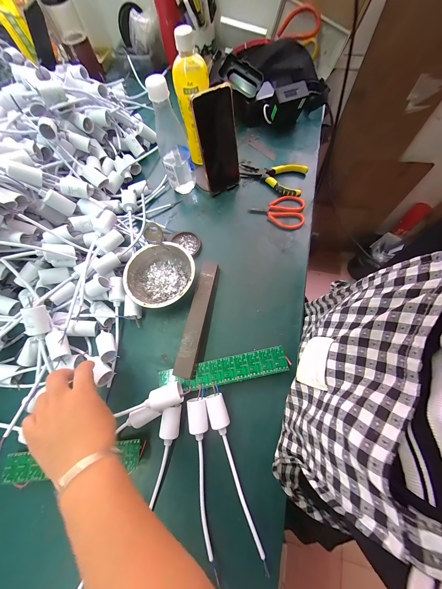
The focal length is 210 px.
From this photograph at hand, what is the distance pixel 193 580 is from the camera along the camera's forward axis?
185 millimetres

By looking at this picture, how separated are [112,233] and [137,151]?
0.884 feet

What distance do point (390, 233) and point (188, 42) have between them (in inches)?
38.37

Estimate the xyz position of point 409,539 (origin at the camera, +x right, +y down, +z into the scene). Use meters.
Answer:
(0.114, 0.148, 0.127)

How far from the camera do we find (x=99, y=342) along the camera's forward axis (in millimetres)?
351

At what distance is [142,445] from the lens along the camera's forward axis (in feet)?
1.036

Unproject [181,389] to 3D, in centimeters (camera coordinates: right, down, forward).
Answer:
(-5.9, 14.3, 31.7)

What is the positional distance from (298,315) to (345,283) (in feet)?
0.361

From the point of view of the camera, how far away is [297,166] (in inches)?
18.00

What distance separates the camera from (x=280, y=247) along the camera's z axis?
422mm

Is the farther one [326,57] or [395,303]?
[326,57]

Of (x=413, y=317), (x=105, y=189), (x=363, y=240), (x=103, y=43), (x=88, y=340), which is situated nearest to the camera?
(x=413, y=317)

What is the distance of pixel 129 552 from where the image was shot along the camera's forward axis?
17.4 cm

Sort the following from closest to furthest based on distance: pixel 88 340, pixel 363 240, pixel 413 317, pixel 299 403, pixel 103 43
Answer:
pixel 413 317 < pixel 299 403 < pixel 88 340 < pixel 103 43 < pixel 363 240

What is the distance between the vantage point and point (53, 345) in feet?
1.079

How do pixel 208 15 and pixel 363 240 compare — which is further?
pixel 363 240

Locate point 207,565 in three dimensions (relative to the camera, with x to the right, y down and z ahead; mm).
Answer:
(-17, 335, 259)

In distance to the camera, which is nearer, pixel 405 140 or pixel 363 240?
pixel 405 140

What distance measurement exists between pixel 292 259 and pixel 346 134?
0.542 m

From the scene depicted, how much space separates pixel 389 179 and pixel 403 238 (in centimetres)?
28.7

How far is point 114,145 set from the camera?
0.505m

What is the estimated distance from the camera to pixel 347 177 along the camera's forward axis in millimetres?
798
